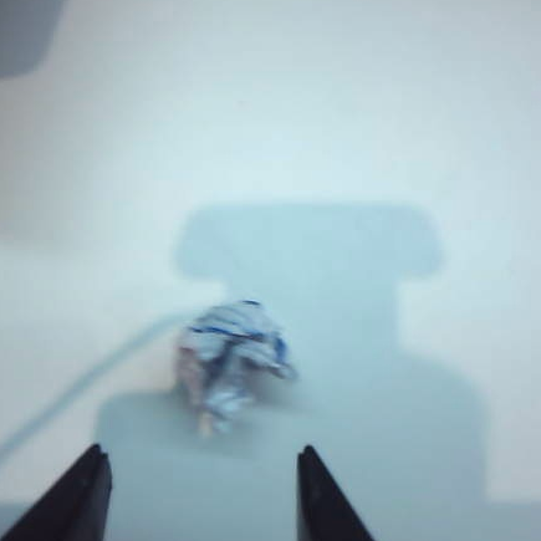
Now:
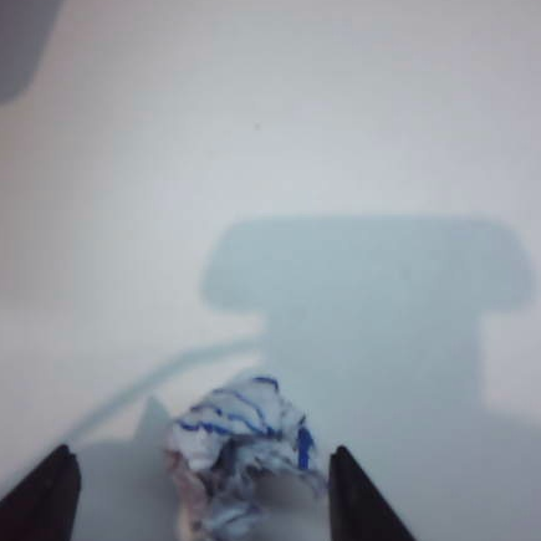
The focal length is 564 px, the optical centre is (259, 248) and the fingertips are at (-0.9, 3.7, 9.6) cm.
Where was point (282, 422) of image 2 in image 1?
[266, 329]
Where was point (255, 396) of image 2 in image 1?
[246, 311]
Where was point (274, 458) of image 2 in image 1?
[259, 354]
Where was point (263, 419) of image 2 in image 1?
[253, 325]
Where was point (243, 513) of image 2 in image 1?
[235, 395]
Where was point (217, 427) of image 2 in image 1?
[219, 329]
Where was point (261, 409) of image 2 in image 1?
[252, 319]
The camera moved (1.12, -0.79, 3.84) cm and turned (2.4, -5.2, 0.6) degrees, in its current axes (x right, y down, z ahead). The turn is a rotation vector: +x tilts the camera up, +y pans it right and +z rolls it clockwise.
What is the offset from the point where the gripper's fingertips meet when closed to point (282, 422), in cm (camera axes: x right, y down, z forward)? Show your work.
Same point in image 1: (266, 329)
Lens distortion: small
Corrected for the turn = (266, 329) rotated by (-2.4, 5.2, -0.6) degrees = (319, 353)
Shift in y = 353 − 422 = -69 px
Pixels from centre = 353 − 248 = 105 px
Depth = (focal length × move down − pixels from centre × move ahead) ÷ shift = (564 × (-0.79) − 105 × 3.84) ÷ (-69) = (-445.56 − 403.2) ÷ (-69) = -848.76 ÷ (-69) = 12.3 cm
Right of the camera = (x − centre x) × depth ÷ focal length = (282 − 259) × 12.3 ÷ 564 = 0.5 cm
Down from the camera = (y − centre y) × depth ÷ focal length = (422 − 248) × 12.3 ÷ 564 = 3.8 cm
Offset = (right, down, depth) − fingertips = (0.5, 3.8, 12.3) − (-0.9, 3.7, 9.6) = (1.4, 0.1, 2.7) cm
If I closed now, would that point be between the fingertips? no
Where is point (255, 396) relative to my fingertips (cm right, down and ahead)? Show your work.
Same point in image 1: (246, 311)
Lens distortion: small
Corrected for the turn = (246, 311) rotated by (-2.4, 5.2, -0.6) degrees = (298, 335)
Shift in y = 335 − 396 = -61 px
Pixels from centre = 335 − 248 = 87 px
Depth = (focal length × move down − pixels from centre × move ahead) ÷ shift = (564 × (-0.79) − 87 × 3.84) ÷ (-61) = (-445.56 − 334.08) ÷ (-61) = -779.64 ÷ (-61) = 12.8 cm
Right of the camera = (x − centre x) × depth ÷ focal length = (255 − 259) × 12.8 ÷ 564 = -0.1 cm
Down from the camera = (y − centre y) × depth ÷ focal length = (396 − 248) × 12.8 ÷ 564 = 3.4 cm
Offset = (right, down, depth) − fingertips = (-0.1, 3.4, 12.8) − (-0.9, 3.7, 9.6) = (0.8, -0.3, 3.2) cm
If I closed now, would that point be between the fingertips? no
